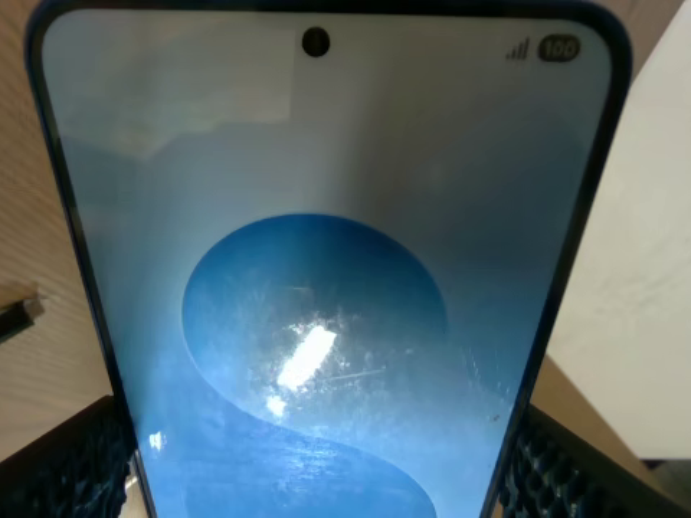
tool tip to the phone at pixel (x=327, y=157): 5.5 cm.
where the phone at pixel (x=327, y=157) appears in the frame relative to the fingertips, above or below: Above.
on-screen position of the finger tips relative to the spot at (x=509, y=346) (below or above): Below.
